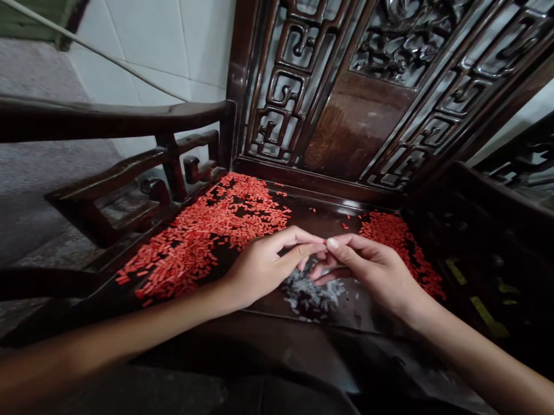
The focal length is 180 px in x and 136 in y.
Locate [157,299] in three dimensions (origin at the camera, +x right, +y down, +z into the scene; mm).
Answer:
(-154, 159, 250)

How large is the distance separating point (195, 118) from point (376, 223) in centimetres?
49.8

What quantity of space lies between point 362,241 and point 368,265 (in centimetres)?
4.2

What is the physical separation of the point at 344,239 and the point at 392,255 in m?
0.057

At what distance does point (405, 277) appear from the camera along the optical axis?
179mm

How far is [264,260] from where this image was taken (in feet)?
0.653

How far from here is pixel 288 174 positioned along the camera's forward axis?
0.524m

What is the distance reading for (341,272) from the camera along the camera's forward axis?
0.791 ft

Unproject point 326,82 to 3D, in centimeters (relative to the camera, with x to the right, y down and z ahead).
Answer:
(10.2, -34.0, 36.0)

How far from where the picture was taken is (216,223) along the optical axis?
1.225 ft

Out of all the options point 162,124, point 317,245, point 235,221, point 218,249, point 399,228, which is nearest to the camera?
point 317,245

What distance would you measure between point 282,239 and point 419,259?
383 mm

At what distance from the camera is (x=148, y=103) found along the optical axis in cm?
52.2

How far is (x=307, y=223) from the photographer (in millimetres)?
430

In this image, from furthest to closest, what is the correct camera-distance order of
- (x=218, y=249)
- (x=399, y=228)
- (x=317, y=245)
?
(x=399, y=228) → (x=218, y=249) → (x=317, y=245)

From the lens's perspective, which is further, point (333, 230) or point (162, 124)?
point (333, 230)

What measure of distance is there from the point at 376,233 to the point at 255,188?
353 millimetres

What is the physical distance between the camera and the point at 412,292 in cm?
16.9

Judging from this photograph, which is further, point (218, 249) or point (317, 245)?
point (218, 249)

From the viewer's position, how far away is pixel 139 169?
236mm

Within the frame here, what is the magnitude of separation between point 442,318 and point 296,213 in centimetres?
33.5

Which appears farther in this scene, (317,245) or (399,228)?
(399,228)

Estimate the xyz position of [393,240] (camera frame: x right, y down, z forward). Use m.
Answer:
(0.293, 0.110, 0.428)
